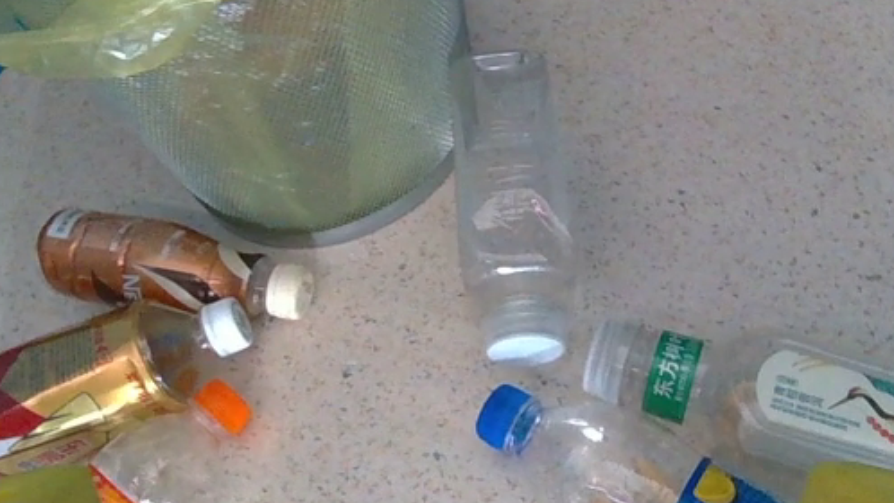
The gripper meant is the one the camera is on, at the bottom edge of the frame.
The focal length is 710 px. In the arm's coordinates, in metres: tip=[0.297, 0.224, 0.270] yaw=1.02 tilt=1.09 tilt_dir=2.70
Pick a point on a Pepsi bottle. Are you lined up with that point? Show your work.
Pepsi bottle: pixel (648, 502)
Spot straight below the gripper: below the image
Gap right in the image ≈ 0.041 m
Gap up in the image ≈ 0.052 m
Image right, in the arm's axes = (cos(yaw), sin(yaw)) = (cos(1.02), sin(1.02)) = (0.523, 0.852)
Image up, in the arm's axes = (-sin(yaw), cos(yaw)) = (-0.852, 0.523)
Move = gap right · image right + gap up · image up = 0.041 · (0.523, 0.852) + 0.052 · (-0.852, 0.523) = (-0.023, 0.062) m
Goal = tip + move = (0.297, 0.224) + (-0.023, 0.062) = (0.274, 0.286) m
Length of the move = √((-0.023)² + 0.062²) = 0.066 m
Lined up (within 0.02 m)? 0.066 ≥ 0.02, so no
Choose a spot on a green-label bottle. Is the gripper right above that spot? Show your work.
Green-label bottle: pixel (792, 403)
Spot straight below the gripper: below the image
Gap right in the image ≈ 0.103 m
Gap up in the image ≈ 0.083 m
Image right, in the arm's axes = (cos(yaw), sin(yaw)) = (cos(1.02), sin(1.02)) = (0.523, 0.852)
Image up, in the arm's axes = (-sin(yaw), cos(yaw)) = (-0.852, 0.523)
Move = gap right · image right + gap up · image up = 0.103 · (0.523, 0.852) + 0.083 · (-0.852, 0.523) = (-0.017, 0.131) m
Goal = tip + move = (0.297, 0.224) + (-0.017, 0.131) = (0.280, 0.355) m
Length of the move = √((-0.017)² + 0.131²) = 0.132 m
Lined up (within 0.02 m)? 0.132 ≥ 0.02, so no
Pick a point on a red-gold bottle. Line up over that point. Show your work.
Red-gold bottle: pixel (38, 394)
Spot straight below the gripper: below the image
Gap right in the image ≈ -0.250 m
Gap up in the image ≈ 0.118 m
Image right, in the arm's axes = (cos(yaw), sin(yaw)) = (cos(1.02), sin(1.02)) = (0.523, 0.852)
Image up, in the arm's axes = (-sin(yaw), cos(yaw)) = (-0.852, 0.523)
Move = gap right · image right + gap up · image up = -0.250 · (0.523, 0.852) + 0.118 · (-0.852, 0.523) = (-0.231, -0.151) m
Goal = tip + move = (0.297, 0.224) + (-0.231, -0.151) = (0.066, 0.073) m
Length of the move = √((-0.231)² + (-0.151)²) = 0.276 m
Lined up before the move (within 0.02 m)? 0.276 ≥ 0.02, so no
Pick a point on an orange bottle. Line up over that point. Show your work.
Orange bottle: pixel (164, 493)
Spot straight below the gripper: below the image
Gap right in the image ≈ -0.184 m
Gap up in the image ≈ 0.072 m
Image right, in the arm's axes = (cos(yaw), sin(yaw)) = (cos(1.02), sin(1.02)) = (0.523, 0.852)
Image up, in the arm's axes = (-sin(yaw), cos(yaw)) = (-0.852, 0.523)
Move = gap right · image right + gap up · image up = -0.184 · (0.523, 0.852) + 0.072 · (-0.852, 0.523) = (-0.158, -0.119) m
Goal = tip + move = (0.297, 0.224) + (-0.158, -0.119) = (0.139, 0.105) m
Length of the move = √((-0.158)² + (-0.119)²) = 0.198 m
Lined up before the move (within 0.02 m)? 0.198 ≥ 0.02, so no
